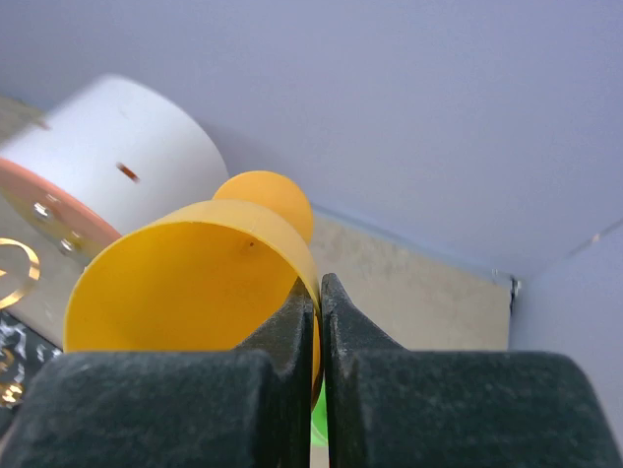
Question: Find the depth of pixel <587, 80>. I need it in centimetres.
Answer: approximately 40.7 centimetres

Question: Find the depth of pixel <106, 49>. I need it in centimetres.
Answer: approximately 58.6 centimetres

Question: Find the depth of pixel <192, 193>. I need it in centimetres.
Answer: approximately 47.3 centimetres

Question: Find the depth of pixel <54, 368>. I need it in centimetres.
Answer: approximately 3.4 centimetres

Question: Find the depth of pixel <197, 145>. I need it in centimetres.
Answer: approximately 47.0 centimetres

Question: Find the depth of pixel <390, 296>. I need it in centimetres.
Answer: approximately 65.0 centimetres

